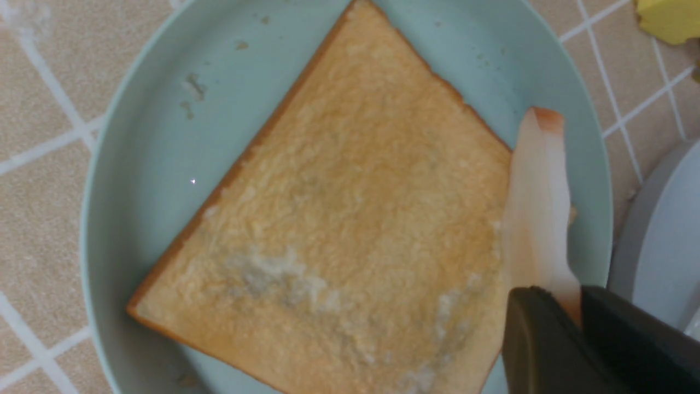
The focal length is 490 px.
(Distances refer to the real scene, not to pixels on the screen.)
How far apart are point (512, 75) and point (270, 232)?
121 mm

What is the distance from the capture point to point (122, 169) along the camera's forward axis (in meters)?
0.136

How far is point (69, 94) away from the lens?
0.460ft

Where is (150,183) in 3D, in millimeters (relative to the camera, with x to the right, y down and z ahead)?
(-61, -7, 146)

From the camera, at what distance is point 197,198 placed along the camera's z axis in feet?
0.505

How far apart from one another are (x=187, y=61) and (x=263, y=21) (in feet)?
0.096

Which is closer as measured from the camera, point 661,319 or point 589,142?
point 589,142

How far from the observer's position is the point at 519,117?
20.9 cm

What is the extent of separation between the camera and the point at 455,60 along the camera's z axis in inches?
7.69

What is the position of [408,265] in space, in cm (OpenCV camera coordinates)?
(1.6, 2.0, 16.6)

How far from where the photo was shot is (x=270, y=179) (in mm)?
146

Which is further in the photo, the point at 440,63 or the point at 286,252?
the point at 440,63

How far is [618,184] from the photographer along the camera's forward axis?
9.65 inches

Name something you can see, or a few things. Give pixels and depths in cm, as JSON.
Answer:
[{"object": "pale slice", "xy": [538, 208], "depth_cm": 13.1}]

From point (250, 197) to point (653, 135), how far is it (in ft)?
0.719

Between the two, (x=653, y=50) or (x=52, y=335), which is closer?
(x=52, y=335)

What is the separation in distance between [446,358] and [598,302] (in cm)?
8.5

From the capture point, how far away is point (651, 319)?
0.096 meters
